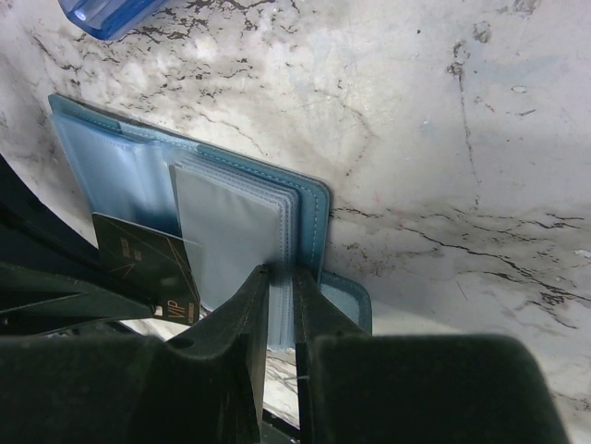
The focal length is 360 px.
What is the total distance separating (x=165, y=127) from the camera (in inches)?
5.93

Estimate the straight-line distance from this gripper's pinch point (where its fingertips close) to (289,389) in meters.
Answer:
0.118

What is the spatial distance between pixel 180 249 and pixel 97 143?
0.061m

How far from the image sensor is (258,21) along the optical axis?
0.104 metres

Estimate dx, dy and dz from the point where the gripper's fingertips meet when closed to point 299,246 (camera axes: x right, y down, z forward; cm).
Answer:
(0.6, -1.1, -0.8)

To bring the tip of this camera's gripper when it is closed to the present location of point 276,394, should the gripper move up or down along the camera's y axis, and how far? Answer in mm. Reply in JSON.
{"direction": "down", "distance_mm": 96}

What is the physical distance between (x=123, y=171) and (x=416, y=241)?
132 millimetres

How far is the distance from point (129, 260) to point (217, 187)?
7.8cm

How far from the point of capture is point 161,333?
0.296 metres

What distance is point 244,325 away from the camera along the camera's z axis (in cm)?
8.5

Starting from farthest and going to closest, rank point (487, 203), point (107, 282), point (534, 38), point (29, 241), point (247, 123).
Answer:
point (107, 282)
point (29, 241)
point (247, 123)
point (487, 203)
point (534, 38)

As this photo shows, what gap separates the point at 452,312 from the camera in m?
0.126

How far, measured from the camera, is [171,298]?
20.2 centimetres

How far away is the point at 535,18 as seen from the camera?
0.073 meters

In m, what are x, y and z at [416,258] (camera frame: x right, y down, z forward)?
(0.040, 0.011, 0.121)

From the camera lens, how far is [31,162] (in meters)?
0.243

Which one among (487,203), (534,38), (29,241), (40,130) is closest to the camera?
(534,38)

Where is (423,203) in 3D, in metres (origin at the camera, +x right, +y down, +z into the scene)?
(0.038, -0.006, 0.109)

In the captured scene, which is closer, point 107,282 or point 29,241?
point 29,241

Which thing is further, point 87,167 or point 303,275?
point 87,167

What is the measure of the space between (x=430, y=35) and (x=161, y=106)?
0.106 m

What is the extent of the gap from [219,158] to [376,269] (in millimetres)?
74

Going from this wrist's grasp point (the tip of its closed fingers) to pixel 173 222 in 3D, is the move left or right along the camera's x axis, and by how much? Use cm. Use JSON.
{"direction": "left", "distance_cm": 5.4}

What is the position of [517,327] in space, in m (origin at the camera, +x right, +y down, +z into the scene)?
(0.071, 0.033, 0.116)

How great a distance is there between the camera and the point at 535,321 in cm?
11.1

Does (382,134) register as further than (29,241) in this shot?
No

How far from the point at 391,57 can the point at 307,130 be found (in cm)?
3.5
